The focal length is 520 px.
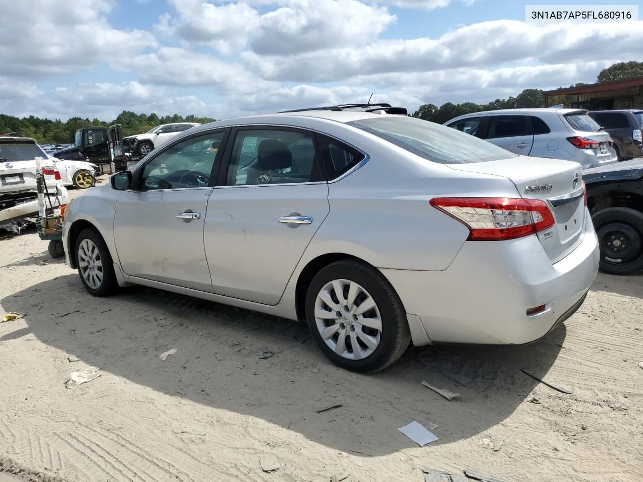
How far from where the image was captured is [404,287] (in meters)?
3.12

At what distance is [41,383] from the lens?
3740 mm

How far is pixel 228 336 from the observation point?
14.2 ft

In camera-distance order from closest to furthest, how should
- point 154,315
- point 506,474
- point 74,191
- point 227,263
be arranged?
point 506,474, point 227,263, point 154,315, point 74,191

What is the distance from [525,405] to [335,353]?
123 centimetres

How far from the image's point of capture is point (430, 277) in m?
3.01

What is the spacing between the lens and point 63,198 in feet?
30.1

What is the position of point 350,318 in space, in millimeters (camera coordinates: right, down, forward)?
(192, 503, 3414)

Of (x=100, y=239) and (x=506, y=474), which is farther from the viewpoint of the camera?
(x=100, y=239)

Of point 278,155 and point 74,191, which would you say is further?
point 74,191

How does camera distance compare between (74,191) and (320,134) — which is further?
(74,191)

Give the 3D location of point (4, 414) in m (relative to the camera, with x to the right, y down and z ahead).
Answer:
(-2.03, 1.11, 3.34)

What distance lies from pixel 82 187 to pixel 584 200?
16403 mm

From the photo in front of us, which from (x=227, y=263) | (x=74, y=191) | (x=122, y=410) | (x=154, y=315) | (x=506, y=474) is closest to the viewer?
(x=506, y=474)

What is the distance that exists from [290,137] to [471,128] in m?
6.96

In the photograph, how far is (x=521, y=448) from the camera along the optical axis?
2729mm

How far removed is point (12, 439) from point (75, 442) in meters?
0.42

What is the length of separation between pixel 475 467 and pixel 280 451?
1.00 m

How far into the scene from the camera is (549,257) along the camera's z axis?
303cm

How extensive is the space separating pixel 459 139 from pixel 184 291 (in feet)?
8.58

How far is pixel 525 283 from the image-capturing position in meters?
2.84

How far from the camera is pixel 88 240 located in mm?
5363

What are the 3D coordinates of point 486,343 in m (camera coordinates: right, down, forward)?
(0.95, 0.59, 3.03)
